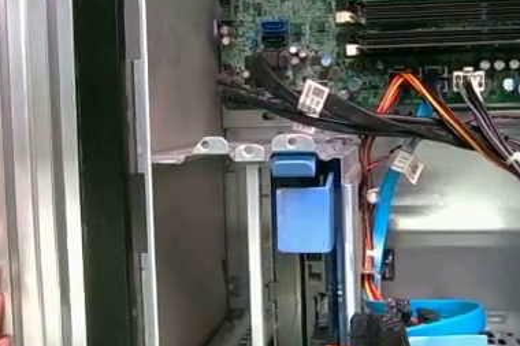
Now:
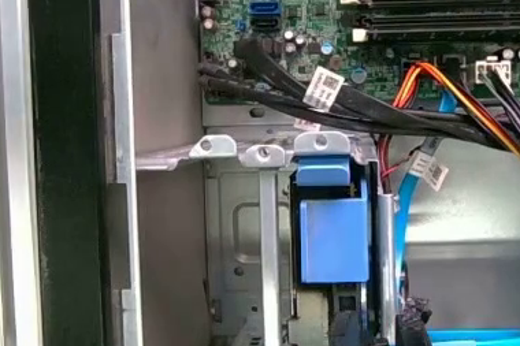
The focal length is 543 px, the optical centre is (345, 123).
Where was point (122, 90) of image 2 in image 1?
[141, 103]
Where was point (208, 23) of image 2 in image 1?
[226, 40]
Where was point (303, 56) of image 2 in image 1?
[306, 67]
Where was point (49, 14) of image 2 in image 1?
[88, 47]
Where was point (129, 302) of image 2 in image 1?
[146, 262]
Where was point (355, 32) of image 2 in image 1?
[348, 47]
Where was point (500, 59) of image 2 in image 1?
[475, 69]
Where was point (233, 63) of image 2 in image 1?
[246, 74]
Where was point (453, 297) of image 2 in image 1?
[440, 280]
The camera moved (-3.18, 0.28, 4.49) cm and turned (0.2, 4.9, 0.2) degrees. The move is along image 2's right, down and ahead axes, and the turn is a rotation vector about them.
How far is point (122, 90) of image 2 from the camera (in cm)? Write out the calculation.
In image 1: (141, 103)
Lens distortion: small
Corrected for the turn = (141, 103) rotated by (-0.2, -4.9, -0.2) degrees = (86, 105)
Shift in x = 86 - 122 = -36 px
Pixels from centre = 86 - 345 = -259 px
Depth = (focal length · move right - pixels from centre · move ahead) / shift = (543 · (-3.18) - (-259) · 4.49) / (-36) = (-1726.74 - (-1162.91)) / (-36) = -563.83 / (-36) = 15.7 cm
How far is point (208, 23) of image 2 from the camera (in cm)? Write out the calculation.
In image 1: (226, 40)
Lens distortion: small
Corrected for the turn = (226, 40) rotated by (-0.2, -4.9, -0.2) degrees = (176, 41)
Shift in x = 176 - 208 = -32 px
Pixels from centre = 176 - 345 = -169 px
Depth = (focal length · move right - pixels from centre · move ahead) / shift = (543 · (-3.18) - (-169) · 4.49) / (-32) = (-1726.74 - (-758.81)) / (-32) = -967.93 / (-32) = 30.2 cm
